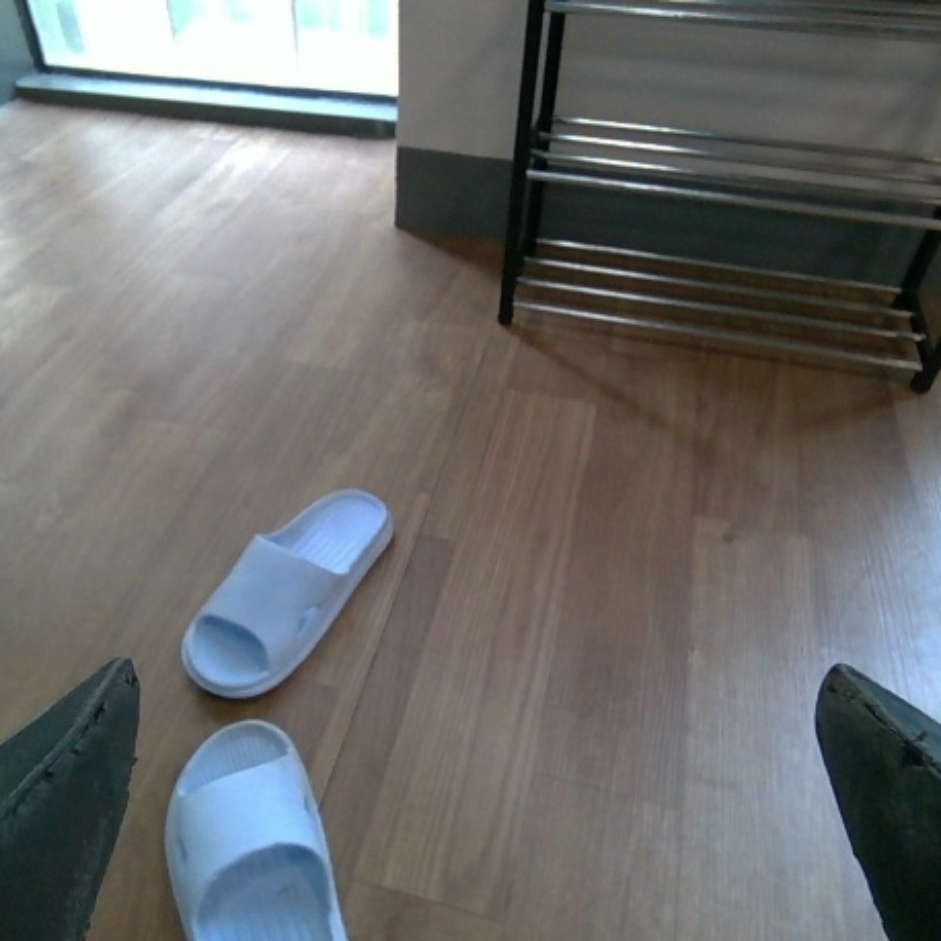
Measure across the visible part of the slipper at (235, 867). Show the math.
Physical span ≈ 10.5 cm
Endpoints: (171, 882), (325, 847)
Span in pixels = √((325 - 171)² + (882 - 847)²) = 158 px
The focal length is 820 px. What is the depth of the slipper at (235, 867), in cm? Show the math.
Depth = focal length × physical span / span in pixels = 820 × 10.5 / 158 = 54.5 cm
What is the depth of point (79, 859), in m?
0.084
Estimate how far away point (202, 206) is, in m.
1.293
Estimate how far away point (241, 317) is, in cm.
105.5
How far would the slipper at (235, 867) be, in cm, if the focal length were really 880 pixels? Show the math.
Depth = focal length × physical span / span in pixels = 880 × 10.5 / 158 = 58.5 cm
